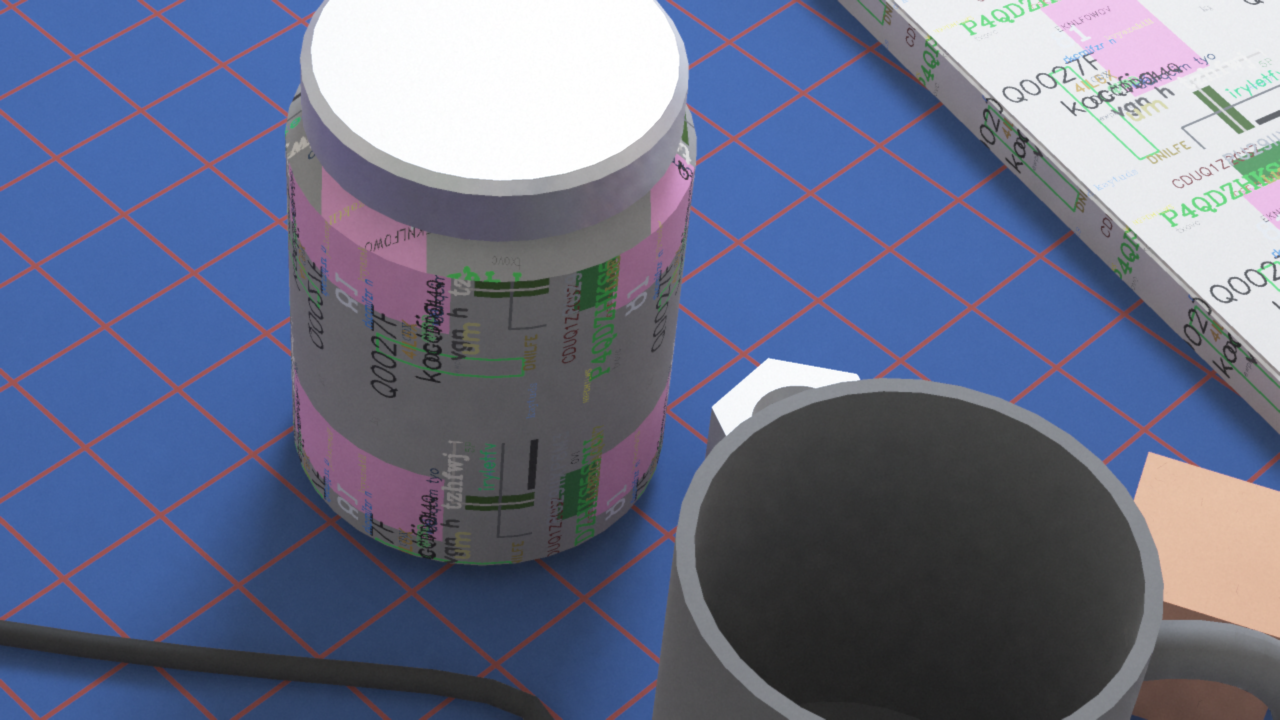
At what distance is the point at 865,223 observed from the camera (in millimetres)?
635

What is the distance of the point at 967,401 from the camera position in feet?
1.55

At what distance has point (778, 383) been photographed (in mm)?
576

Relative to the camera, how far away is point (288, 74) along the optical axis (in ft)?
2.15

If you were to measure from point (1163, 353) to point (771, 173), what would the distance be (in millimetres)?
98

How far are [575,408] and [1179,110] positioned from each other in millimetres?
195

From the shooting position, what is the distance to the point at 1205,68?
2.162ft

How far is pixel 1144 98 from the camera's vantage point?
0.65 meters

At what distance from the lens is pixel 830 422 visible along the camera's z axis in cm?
47.7

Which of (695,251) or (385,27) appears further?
(695,251)

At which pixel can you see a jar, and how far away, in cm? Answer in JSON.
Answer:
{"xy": [486, 266], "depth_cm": 49.4}

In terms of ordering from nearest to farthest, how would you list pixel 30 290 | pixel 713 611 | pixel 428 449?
pixel 713 611 < pixel 428 449 < pixel 30 290

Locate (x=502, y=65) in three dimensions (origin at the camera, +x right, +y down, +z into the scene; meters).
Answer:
(-0.025, -0.053, 0.503)

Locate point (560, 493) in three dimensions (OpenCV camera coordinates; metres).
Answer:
(-0.015, 0.026, 0.542)

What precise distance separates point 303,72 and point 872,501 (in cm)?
12.6

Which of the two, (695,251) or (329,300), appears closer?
(329,300)

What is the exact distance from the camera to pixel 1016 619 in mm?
502

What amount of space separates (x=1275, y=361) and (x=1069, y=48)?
10.3 cm
